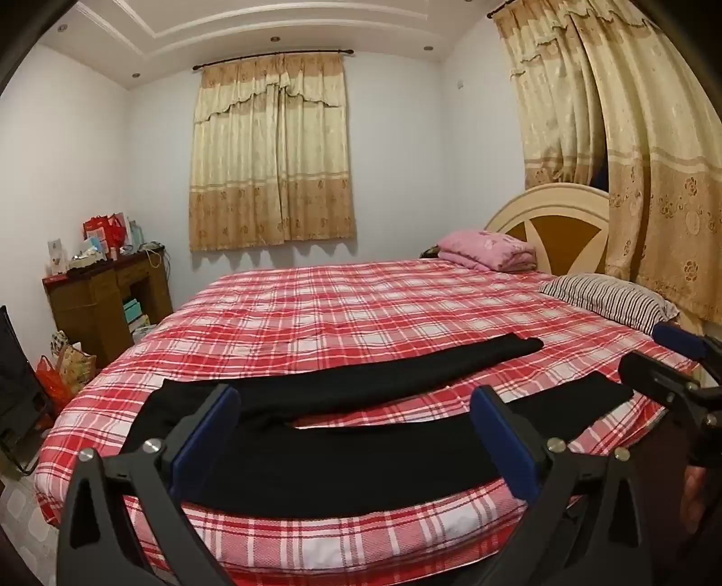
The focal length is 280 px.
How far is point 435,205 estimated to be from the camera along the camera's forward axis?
250.2cm

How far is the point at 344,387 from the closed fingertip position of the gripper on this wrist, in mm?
360

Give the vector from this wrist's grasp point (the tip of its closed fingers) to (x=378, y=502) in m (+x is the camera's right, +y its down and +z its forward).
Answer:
(0.032, 0.203, 0.144)

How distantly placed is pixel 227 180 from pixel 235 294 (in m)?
1.585

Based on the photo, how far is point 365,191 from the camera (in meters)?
2.389

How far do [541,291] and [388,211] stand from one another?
175.6 cm

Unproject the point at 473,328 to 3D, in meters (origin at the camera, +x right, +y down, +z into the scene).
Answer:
(0.343, 0.061, 0.731)

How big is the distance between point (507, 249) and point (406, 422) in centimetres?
133.0

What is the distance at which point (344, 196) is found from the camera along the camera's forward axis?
2.335 metres

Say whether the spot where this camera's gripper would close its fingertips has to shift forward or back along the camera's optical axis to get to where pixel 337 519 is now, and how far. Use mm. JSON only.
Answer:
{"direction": "forward", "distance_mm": 129}

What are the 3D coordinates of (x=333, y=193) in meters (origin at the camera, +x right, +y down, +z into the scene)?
(-0.173, -1.019, 2.309)

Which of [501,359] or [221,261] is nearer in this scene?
[501,359]

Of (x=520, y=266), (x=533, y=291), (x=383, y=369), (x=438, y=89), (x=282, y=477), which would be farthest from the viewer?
(x=438, y=89)

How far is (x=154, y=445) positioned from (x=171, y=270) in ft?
9.324

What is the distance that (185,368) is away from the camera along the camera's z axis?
536 millimetres

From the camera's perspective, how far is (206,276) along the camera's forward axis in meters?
2.381

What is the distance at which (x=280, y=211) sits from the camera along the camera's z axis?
2.225 metres

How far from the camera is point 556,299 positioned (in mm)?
904

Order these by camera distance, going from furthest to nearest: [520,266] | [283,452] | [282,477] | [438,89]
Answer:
[438,89] → [520,266] → [283,452] → [282,477]

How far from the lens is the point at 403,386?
1.555 feet

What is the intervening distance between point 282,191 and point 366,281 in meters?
1.434

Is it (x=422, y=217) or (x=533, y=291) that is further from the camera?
(x=422, y=217)

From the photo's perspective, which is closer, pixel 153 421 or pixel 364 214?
pixel 153 421

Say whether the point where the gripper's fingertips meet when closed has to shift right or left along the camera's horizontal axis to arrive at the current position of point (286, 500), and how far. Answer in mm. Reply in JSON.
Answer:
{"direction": "left", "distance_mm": 80}

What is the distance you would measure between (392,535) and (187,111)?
3.193 metres

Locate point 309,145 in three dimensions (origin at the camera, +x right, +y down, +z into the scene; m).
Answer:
(-0.386, -1.444, 2.134)

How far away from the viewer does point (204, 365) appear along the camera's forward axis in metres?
0.563
